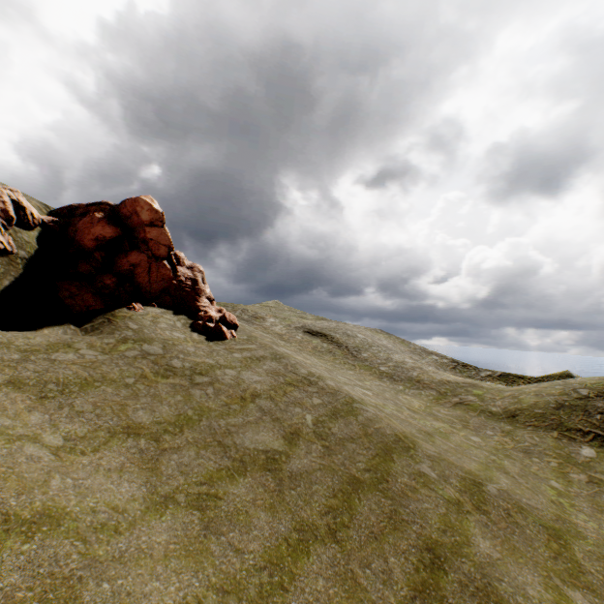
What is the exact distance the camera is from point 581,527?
1374 cm

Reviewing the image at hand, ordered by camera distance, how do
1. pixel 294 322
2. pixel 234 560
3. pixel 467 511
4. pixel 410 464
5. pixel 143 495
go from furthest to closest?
pixel 294 322, pixel 410 464, pixel 467 511, pixel 143 495, pixel 234 560

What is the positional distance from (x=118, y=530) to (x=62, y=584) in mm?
1587

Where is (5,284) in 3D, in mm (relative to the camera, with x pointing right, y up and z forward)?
(-15412, 905, 15964)

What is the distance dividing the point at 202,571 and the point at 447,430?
1864 centimetres

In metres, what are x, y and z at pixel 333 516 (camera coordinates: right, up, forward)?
(1.07, -7.34, 10.65)

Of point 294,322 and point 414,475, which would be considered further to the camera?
point 294,322

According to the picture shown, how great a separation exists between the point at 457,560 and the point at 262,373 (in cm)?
1189

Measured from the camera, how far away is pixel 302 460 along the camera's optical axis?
41.6ft

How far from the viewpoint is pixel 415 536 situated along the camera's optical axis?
415 inches

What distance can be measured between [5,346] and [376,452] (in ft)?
54.7

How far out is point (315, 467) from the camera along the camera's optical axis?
12.5m

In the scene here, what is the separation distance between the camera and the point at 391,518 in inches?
434

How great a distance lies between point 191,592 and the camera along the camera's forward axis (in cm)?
718

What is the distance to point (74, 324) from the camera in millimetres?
17172

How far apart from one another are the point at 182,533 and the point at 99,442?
14.0 ft

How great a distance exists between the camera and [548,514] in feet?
45.6

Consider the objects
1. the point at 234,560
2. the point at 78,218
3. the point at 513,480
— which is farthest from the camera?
the point at 78,218

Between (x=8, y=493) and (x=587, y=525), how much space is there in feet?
70.5

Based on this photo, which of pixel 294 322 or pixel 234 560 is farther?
pixel 294 322

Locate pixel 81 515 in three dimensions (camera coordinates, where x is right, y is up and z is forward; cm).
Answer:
(-547, -531, 770)

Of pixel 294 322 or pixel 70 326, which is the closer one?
pixel 70 326

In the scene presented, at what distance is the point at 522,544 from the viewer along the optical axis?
38.0 ft
